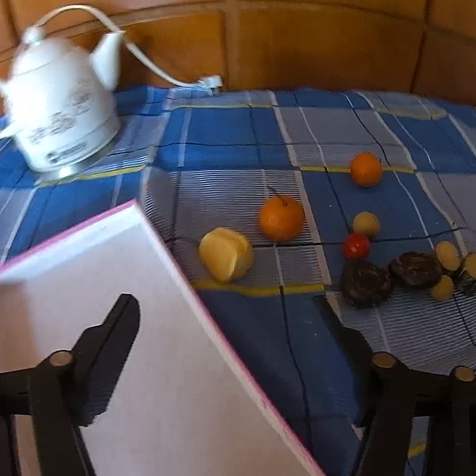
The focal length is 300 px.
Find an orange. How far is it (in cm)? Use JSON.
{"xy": [281, 217], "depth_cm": 25.4}
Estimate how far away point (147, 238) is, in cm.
27.4
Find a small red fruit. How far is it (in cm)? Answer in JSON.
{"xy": [356, 245], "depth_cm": 24.1}
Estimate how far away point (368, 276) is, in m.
0.217
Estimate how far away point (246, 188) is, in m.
0.318
